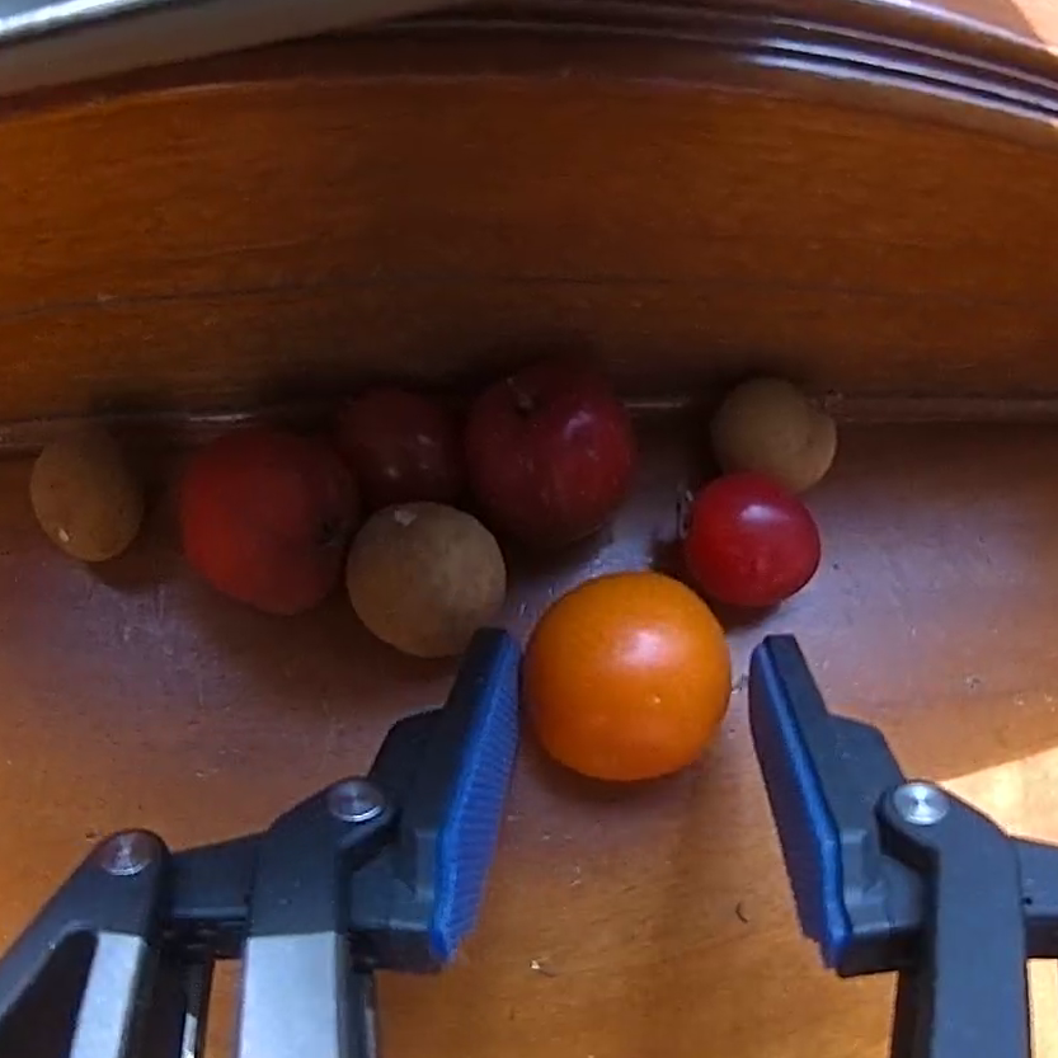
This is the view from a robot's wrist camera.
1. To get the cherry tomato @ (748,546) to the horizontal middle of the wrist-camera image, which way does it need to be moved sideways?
left
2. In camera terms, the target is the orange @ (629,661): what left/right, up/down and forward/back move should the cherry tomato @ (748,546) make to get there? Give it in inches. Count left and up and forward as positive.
(0.8, -0.5, -1.1)
